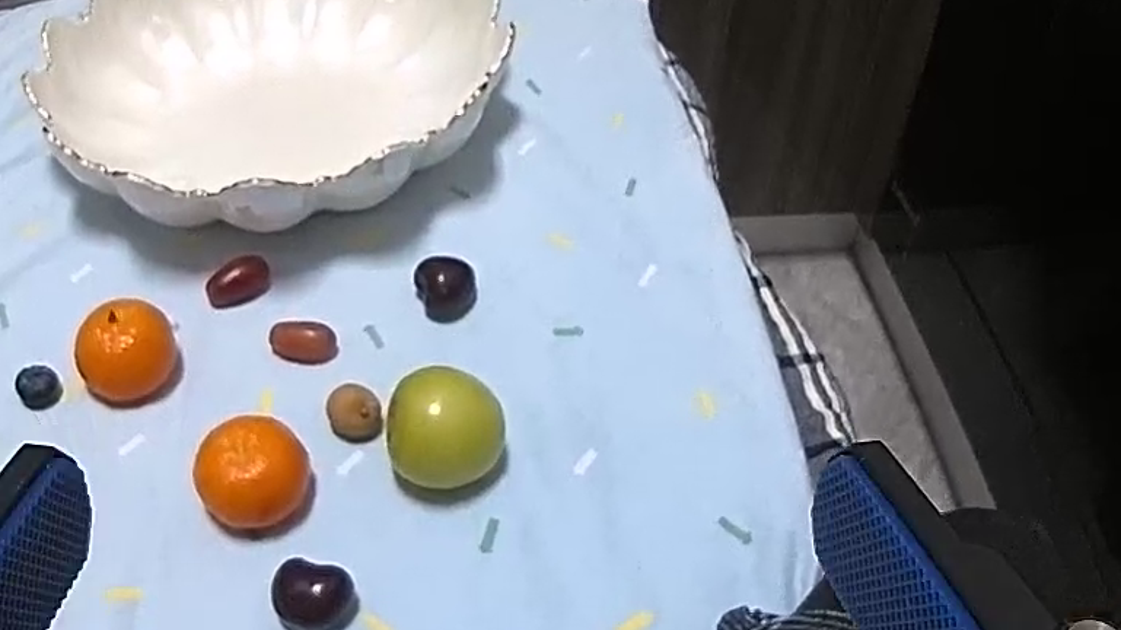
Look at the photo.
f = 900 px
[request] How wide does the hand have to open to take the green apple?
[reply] 4 centimetres
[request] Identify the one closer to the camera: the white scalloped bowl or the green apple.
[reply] The green apple
